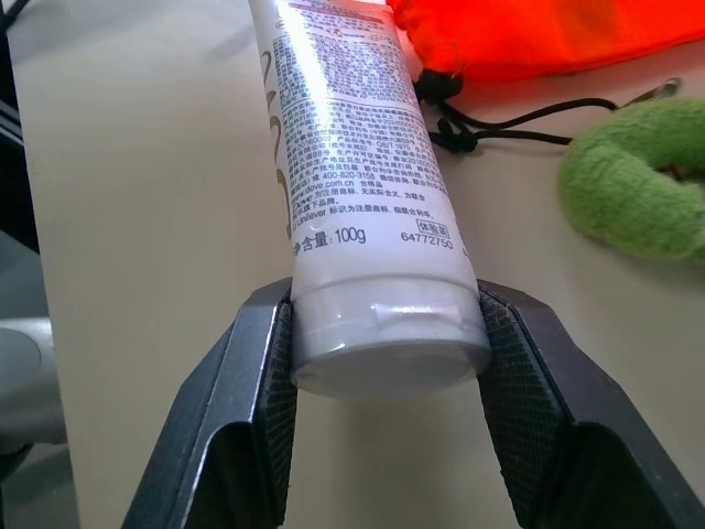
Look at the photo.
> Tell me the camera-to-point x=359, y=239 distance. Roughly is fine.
It's about 81 mm away.
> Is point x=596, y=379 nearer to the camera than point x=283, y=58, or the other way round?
Pretty sure it's point x=596, y=379.
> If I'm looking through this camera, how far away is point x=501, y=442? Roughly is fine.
Maybe 77 mm.
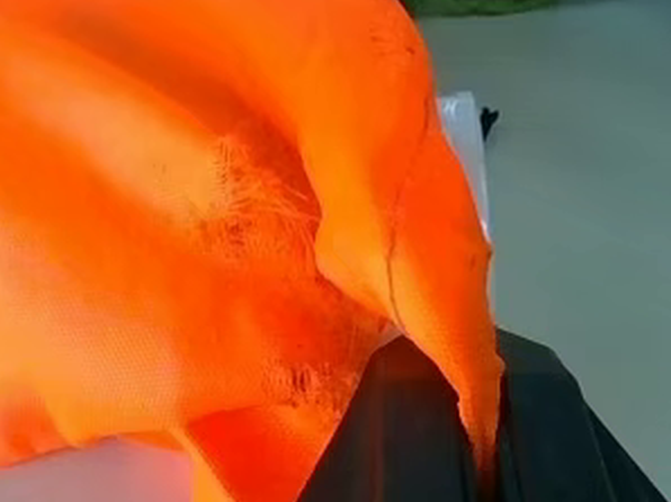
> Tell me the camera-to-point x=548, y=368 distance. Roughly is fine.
It's about 75 mm away.
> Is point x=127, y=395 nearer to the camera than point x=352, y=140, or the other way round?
Pretty sure it's point x=352, y=140.
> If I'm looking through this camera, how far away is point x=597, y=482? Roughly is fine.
Maybe 66 mm.
